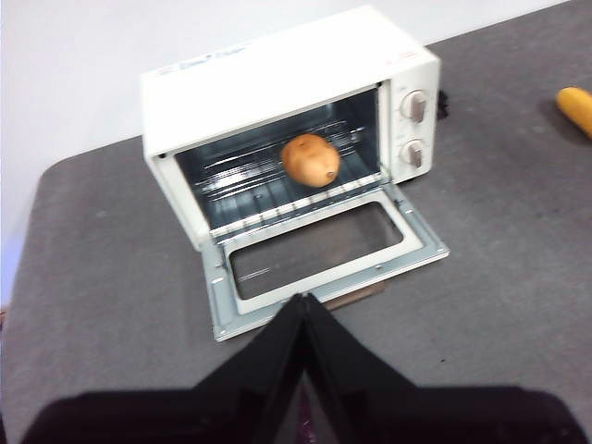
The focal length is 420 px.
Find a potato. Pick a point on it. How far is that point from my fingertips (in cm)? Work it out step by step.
Where the fingertips would meet: pixel (306, 323), depth: about 12.3 cm
Potato: pixel (311, 160), depth: about 53.6 cm
Forward = object depth - fingertip depth = 53.6 - 12.3 = 41.3 cm
Right of the fingertips: about 0.9 cm
Down from the fingertips: about -10.9 cm
Straight-line distance = sqrt(forward^2 + right^2 + down^2) = sqrt(41.3^2 + 0.9^2 + (-10.9)^2) = 42.7 cm
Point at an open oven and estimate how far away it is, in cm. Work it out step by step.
Pixel: (277, 74)
Edges: (174, 210), (436, 123)
Size in the image = sqrt((436 - 174)^2 + (210 - 123)^2) = 276 px
Physical size: about 36.1 cm
Distance from the camera = focal length * physical size / size in the image = 420 * 36.1 / 276 = 54.9 cm
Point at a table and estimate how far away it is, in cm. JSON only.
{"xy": [102, 277], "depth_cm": 63.3}
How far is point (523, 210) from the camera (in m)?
0.584
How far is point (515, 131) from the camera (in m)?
0.695
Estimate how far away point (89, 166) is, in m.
0.845
